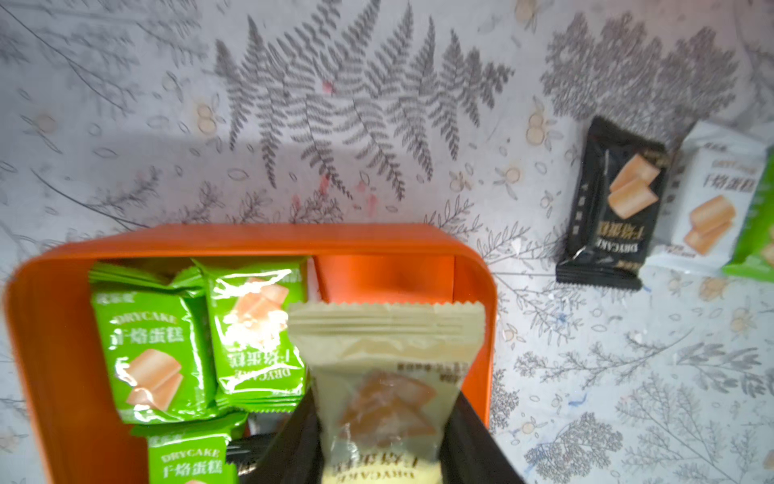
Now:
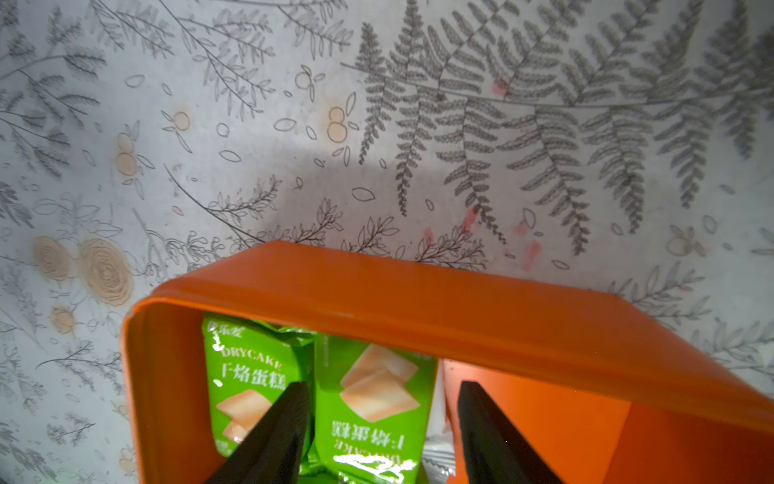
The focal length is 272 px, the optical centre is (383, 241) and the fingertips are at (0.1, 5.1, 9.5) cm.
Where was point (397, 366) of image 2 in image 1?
[273, 292]
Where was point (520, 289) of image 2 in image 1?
[367, 228]
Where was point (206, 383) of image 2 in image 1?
[102, 357]
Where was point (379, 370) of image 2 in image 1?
[259, 300]
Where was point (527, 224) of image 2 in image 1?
[364, 182]
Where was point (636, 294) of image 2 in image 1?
[440, 221]
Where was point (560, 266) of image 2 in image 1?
[391, 210]
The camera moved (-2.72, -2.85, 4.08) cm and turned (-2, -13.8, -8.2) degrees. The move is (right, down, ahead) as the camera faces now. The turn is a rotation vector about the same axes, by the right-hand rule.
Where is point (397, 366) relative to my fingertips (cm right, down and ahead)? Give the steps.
Match in image 1: (273, 292)
Lens distortion: small
Corrected for the turn = (273, 292) rotated by (2, 13.8, 8.2) degrees = (339, 269)
Parallax in y = 269 - 366 = -97 px
Pixels from centre = 269 - 241 = 28 px
Depth = (focal length * move down - pixels from centre * move ahead) / parallax = (272 * (-2.85) - 28 * 4.08) / (-97) = (-775.2 - 114.24) / (-97) = -889.44 / (-97) = 9.2 cm
Right of the camera ≈ 0.5 cm
Down from the camera ≈ 3.9 cm
From the fingertips = (right, down, depth) - fingertips = (0.5, 3.9, 9.2) - (0.1, 5.1, 9.5) = (0.4, -1.2, -0.3) cm
Between the fingers? maybe
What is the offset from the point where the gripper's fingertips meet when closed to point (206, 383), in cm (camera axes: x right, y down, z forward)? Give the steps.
Match in image 1: (102, 357)
Lens distortion: small
Corrected for the turn = (102, 357) rotated by (2, 13.8, 8.2) degrees = (204, 297)
Parallax in y = 297 - 383 = -86 px
Pixels from centre = 297 - 241 = 56 px
Depth = (focal length * move down - pixels from centre * move ahead) / parallax = (272 * (-2.85) - 56 * 4.08) / (-86) = (-775.2 - 228.48) / (-86) = -1003.68 / (-86) = 11.7 cm
Right of the camera ≈ -7.7 cm
Down from the camera ≈ 5.7 cm
From the fingertips = (right, down, depth) - fingertips = (-7.7, 5.7, 11.7) - (0.1, 5.1, 9.5) = (-7.8, 0.6, 2.2) cm
Between the fingers? no
